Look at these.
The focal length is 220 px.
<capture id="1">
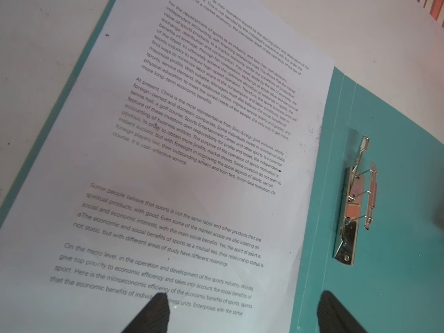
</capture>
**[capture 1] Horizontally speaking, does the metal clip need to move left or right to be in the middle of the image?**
Left

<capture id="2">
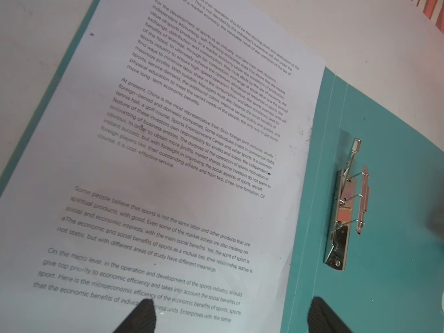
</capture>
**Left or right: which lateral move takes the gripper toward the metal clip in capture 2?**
Right

